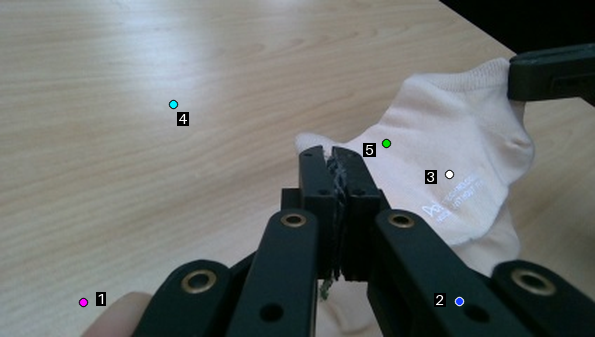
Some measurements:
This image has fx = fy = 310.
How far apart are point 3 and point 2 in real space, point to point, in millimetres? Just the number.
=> 113
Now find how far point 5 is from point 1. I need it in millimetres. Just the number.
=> 173
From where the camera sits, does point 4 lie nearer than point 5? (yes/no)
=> No
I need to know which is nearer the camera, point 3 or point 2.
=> point 2
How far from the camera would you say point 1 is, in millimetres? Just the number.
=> 142
